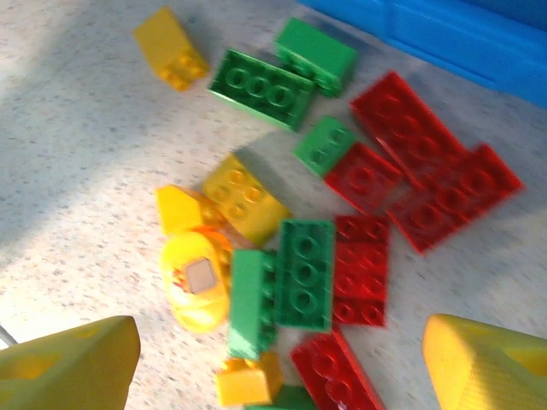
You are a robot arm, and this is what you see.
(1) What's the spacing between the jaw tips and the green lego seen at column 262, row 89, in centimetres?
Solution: 16.9
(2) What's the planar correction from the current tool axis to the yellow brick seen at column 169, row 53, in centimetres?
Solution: left by 7.2 / up by 6.7
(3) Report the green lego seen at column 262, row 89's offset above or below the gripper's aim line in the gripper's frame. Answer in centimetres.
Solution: up by 4.6
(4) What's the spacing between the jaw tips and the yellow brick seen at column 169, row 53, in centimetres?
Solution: 20.2
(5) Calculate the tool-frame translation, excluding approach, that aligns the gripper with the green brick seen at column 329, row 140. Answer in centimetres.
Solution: right by 2.9 / up by 2.3
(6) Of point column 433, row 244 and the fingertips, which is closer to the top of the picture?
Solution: point column 433, row 244
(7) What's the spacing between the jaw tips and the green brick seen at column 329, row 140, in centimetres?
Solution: 12.5
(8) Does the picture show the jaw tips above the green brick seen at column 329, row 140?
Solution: no
